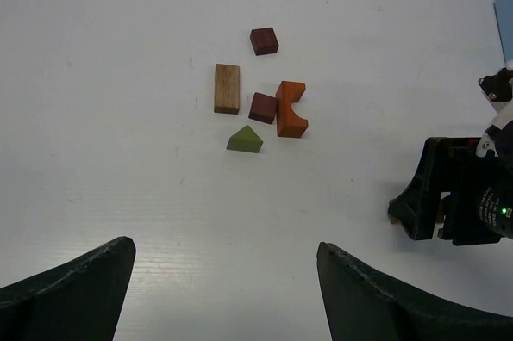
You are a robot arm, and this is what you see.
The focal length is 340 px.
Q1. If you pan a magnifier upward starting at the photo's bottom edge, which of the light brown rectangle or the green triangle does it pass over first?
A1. The green triangle

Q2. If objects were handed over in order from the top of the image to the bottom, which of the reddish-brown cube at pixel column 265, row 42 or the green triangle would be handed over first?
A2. The reddish-brown cube

